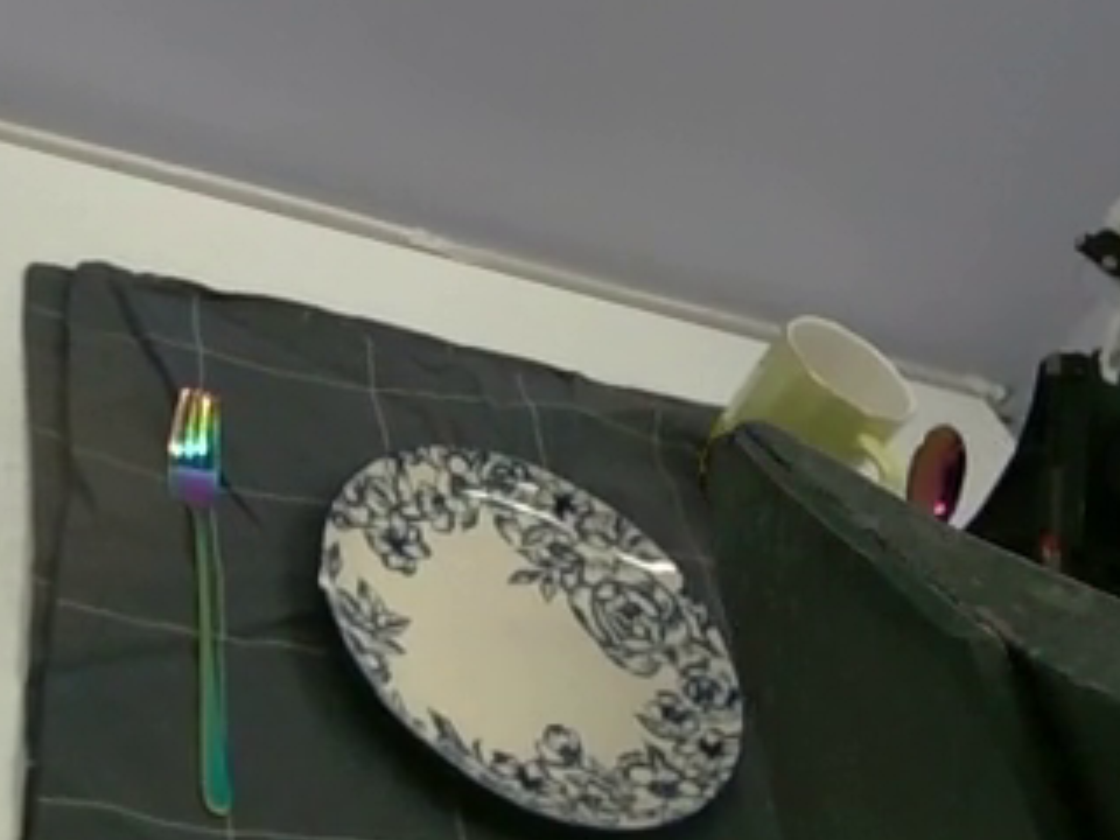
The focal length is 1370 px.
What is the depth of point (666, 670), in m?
0.65
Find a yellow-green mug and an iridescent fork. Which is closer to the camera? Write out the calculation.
Yellow-green mug: pixel (820, 393), depth ~ 72.6 cm
Iridescent fork: pixel (204, 610), depth ~ 56.5 cm
Compare the depths: 56.5 < 72.6
Closer to the camera: iridescent fork
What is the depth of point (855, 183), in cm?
95.7
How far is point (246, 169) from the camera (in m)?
0.86
